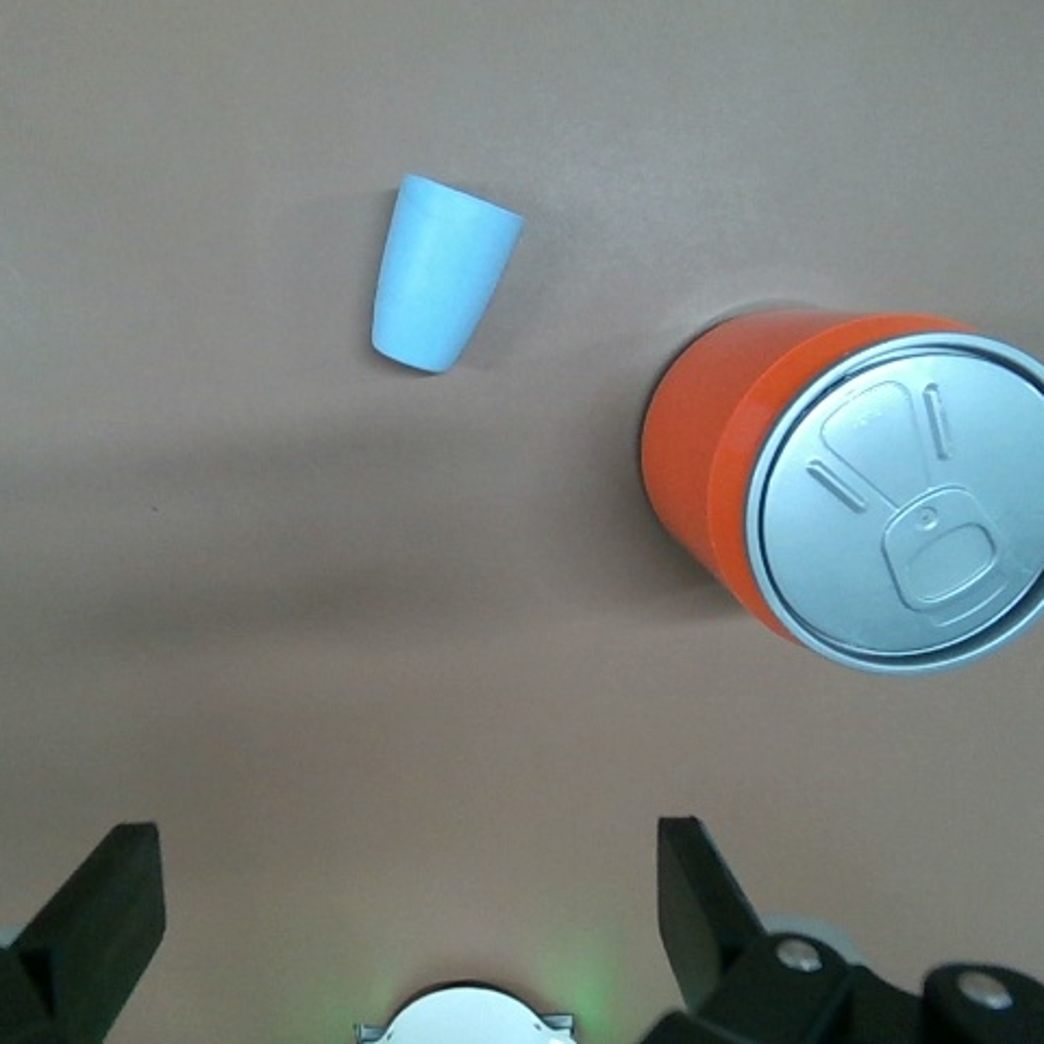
<question>Suppose the light-blue cup stays put and the grey lid is blown away from it. Would the grey lid drift to the right in the photo?</question>
<answer>yes</answer>
<question>If you cut out the grey lid and the light-blue cup and pasted them in a row reversing their left-to-right order, which would be leftmost, the light-blue cup or the grey lid?</question>
<answer>the grey lid</answer>
